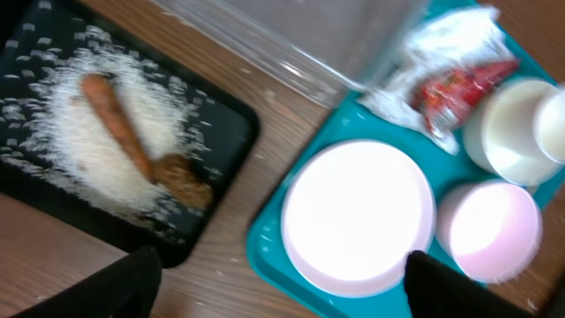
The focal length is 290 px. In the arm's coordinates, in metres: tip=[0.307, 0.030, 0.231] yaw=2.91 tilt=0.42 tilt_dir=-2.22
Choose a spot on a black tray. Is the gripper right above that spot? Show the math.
Black tray: at (230, 136)
Spot straight below the gripper: (246, 173)
Error right in the image ≈ -0.017 m
Error up in the image ≈ 0.042 m
Image right, in the arm's axes = (cos(yaw), sin(yaw)) = (cos(2.91), sin(2.91)) = (-0.973, 0.230)
Image up, in the arm's axes = (-sin(yaw), cos(yaw)) = (-0.230, -0.973)
Move = error right * image right + error up * image up = -0.017 * (-0.973, 0.230) + 0.042 * (-0.230, -0.973) = (0.007, -0.045) m
New position = tip + move = (0.307, 0.030) + (0.007, -0.045) = (0.314, -0.015) m
Distance to move = sqrt(0.007^2 + (-0.045)^2) = 0.046 m
Lined up (within 0.02 m)? 0.046 >= 0.02, so no
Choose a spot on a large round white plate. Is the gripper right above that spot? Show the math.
Large round white plate: at (359, 207)
Spot straight below the gripper: (246, 173)
Error right in the image ≈ 0.138 m
Error up in the image ≈ -0.044 m
Image right, in the arm's axes = (cos(yaw), sin(yaw)) = (cos(2.91), sin(2.91)) = (-0.973, 0.230)
Image up, in the arm's axes = (-sin(yaw), cos(yaw)) = (-0.230, -0.973)
Move = error right * image right + error up * image up = 0.138 * (-0.973, 0.230) + (-0.044) * (-0.230, -0.973) = (-0.124, 0.075) m
New position = tip + move = (0.307, 0.030) + (-0.124, 0.075) = (0.183, 0.105) m
Distance to move = sqrt((-0.124)^2 + 0.075^2) = 0.145 m
Lined up (within 0.02 m)? 0.145 >= 0.02, so no
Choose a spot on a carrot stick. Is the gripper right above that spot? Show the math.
Carrot stick: at (97, 88)
Spot straight below the gripper: (246, 173)
Error right in the image ≈ -0.144 m
Error up in the image ≈ 0.087 m
Image right, in the arm's axes = (cos(yaw), sin(yaw)) = (cos(2.91), sin(2.91)) = (-0.973, 0.230)
Image up, in the arm's axes = (-sin(yaw), cos(yaw)) = (-0.230, -0.973)
Move = error right * image right + error up * image up = -0.144 * (-0.973, 0.230) + 0.087 * (-0.230, -0.973) = (0.120, -0.118) m
New position = tip + move = (0.307, 0.030) + (0.120, -0.118) = (0.427, -0.088) m
Distance to move = sqrt(0.120^2 + (-0.118)^2) = 0.168 m
Lined up (within 0.02 m)? 0.168 >= 0.02, so no
